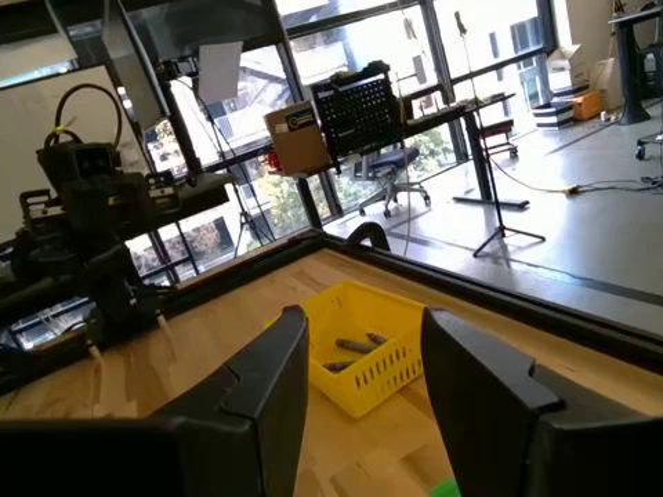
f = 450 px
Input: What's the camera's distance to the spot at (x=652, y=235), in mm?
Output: 2234 mm.
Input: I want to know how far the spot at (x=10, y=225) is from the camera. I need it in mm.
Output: 2851 mm.
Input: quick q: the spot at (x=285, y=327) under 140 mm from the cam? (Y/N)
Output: Y.
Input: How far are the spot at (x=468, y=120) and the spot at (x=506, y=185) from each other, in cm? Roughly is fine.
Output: 75 cm.
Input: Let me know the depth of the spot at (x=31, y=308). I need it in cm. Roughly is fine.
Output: 98 cm.
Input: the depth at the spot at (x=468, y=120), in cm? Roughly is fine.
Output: 321 cm.
